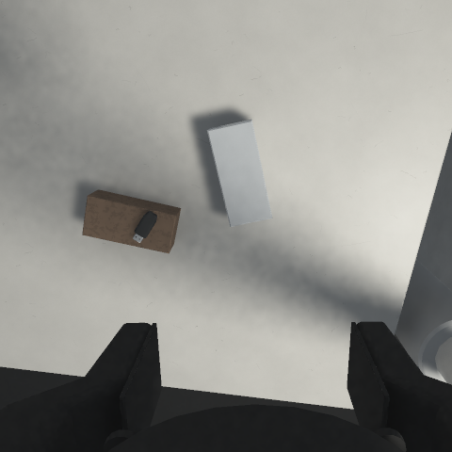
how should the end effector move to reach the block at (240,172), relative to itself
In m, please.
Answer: 0.01 m to the left, 0.00 m up, 0.28 m forward.
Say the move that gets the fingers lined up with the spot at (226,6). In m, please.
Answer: 0.02 m to the left, 0.14 m up.
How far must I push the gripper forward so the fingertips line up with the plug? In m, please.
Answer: 0.27 m.
